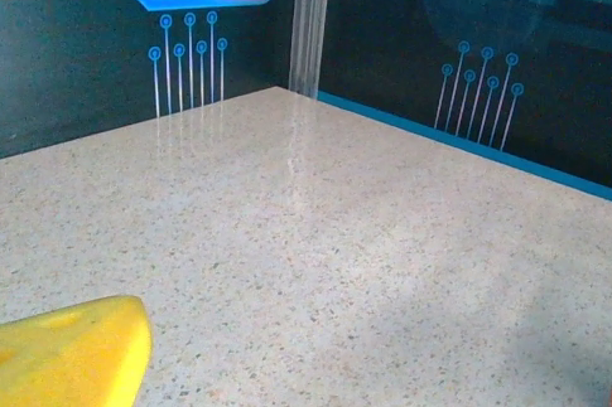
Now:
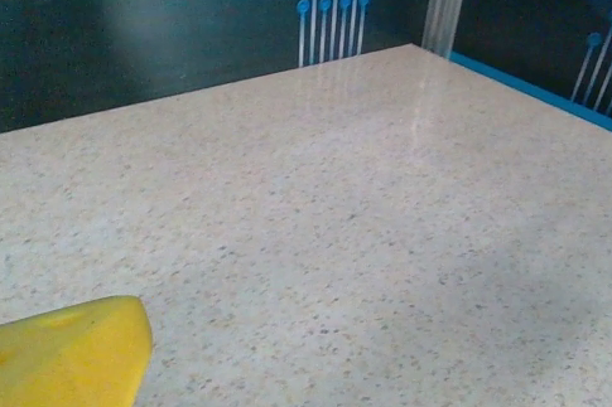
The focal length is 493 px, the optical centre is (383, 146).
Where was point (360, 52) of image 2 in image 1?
[223, 97]
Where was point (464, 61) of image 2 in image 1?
[331, 99]
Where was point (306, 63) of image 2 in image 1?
[163, 113]
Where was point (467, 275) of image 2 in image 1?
[339, 307]
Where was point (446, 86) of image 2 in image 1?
[313, 124]
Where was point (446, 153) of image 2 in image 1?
[314, 189]
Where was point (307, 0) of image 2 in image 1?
[158, 47]
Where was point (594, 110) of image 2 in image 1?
[456, 134]
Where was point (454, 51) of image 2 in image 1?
[321, 90]
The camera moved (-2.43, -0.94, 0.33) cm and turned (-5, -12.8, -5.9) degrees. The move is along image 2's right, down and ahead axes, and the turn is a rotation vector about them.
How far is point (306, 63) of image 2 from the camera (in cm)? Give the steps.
Same point in image 1: (163, 113)
Lens distortion: small
Without the rotation = (163, 113) rotated by (5, 12.8, 5.9) degrees = (289, 57)
Parallax in x = 289 − 306 = -17 px
Pixels from centre = 289 − 383 = -94 px
Depth = (focal length × move right − pixels from centre × move ahead) ÷ parallax = (493 × (-2.43) − (-94) × 0.33) ÷ (-17) = (-1197.99 − (-31.02)) ÷ (-17) = -1166.97 ÷ (-17) = 68.6 cm
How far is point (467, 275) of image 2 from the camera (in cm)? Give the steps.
Same point in image 1: (339, 307)
Lens distortion: small
Without the rotation = (339, 307) rotated by (5, 12.8, 5.9) degrees = (435, 261)
Parallax in x = 435 − 467 = -32 px
Pixels from centre = 435 − 383 = 52 px
Depth = (focal length × move right − pixels from centre × move ahead) ÷ parallax = (493 × (-2.43) − 52 × 0.33) ÷ (-32) = (-1197.99 − 17.16) ÷ (-32) = -1215.15 ÷ (-32) = 38.0 cm
